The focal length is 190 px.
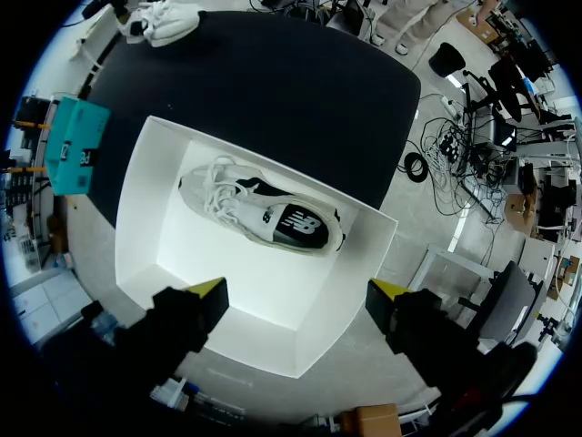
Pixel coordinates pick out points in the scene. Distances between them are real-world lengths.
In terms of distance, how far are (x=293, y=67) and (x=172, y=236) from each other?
1.448 ft

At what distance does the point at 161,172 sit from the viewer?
0.936 feet

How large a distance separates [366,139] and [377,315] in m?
0.329

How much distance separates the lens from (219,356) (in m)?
1.301

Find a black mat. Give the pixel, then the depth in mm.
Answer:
(272,99), 324 mm

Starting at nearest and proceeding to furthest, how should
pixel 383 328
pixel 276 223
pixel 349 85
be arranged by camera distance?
1. pixel 383 328
2. pixel 276 223
3. pixel 349 85

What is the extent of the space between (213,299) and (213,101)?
390 millimetres

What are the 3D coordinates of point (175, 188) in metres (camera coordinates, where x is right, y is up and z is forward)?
(-0.250, 0.053, 0.341)

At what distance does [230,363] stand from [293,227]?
1.799m

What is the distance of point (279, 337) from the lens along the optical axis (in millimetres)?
346

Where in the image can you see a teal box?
(76, 147)

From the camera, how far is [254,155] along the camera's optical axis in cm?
20.3

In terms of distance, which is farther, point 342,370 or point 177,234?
point 342,370

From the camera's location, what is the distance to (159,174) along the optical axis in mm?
281

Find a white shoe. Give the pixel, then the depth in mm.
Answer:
[259, 215], 246 mm

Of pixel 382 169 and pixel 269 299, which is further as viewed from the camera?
pixel 269 299

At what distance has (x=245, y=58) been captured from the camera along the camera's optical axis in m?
0.310

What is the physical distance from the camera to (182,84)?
1.037 feet

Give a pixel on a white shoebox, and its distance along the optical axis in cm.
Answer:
[272, 282], 36.6 cm

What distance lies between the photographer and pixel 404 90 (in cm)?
31.5

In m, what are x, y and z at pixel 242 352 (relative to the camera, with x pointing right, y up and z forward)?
(-0.092, -0.242, 0.263)
